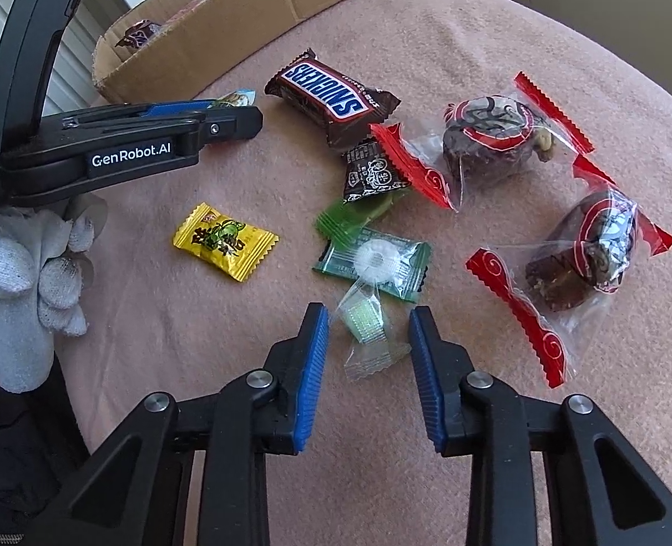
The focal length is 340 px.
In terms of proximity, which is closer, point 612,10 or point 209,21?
point 209,21

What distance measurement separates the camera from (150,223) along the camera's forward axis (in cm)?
18.3

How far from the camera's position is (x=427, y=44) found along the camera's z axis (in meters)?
0.170

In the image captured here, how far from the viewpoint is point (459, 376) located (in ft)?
0.269

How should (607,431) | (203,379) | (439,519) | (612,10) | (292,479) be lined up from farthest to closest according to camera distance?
(612,10), (203,379), (292,479), (439,519), (607,431)

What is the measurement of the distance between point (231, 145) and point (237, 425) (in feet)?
0.547

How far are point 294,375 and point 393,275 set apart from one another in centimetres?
6.2

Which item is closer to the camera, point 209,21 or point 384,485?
point 384,485

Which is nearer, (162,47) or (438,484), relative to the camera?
(438,484)

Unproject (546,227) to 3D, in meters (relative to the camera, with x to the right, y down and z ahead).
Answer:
(0.085, -0.017, 0.120)

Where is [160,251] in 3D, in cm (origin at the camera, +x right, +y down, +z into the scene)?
(-9.9, -1.0, 17.4)

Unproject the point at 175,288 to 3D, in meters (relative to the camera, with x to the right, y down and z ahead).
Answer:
(-0.083, 0.010, 0.163)

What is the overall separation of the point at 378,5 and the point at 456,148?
0.595 feet

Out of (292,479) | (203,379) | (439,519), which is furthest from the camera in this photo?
(203,379)

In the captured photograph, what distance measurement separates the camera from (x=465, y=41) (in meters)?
0.161

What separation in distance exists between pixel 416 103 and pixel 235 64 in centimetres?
15.1

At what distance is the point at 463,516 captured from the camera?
0.315 feet

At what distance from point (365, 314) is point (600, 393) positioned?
3.81 inches

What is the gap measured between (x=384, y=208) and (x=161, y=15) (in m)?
0.346

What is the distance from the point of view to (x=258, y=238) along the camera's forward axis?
0.513ft

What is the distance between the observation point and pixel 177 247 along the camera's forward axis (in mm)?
157

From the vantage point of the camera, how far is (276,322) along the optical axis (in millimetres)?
143

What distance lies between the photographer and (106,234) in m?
0.195
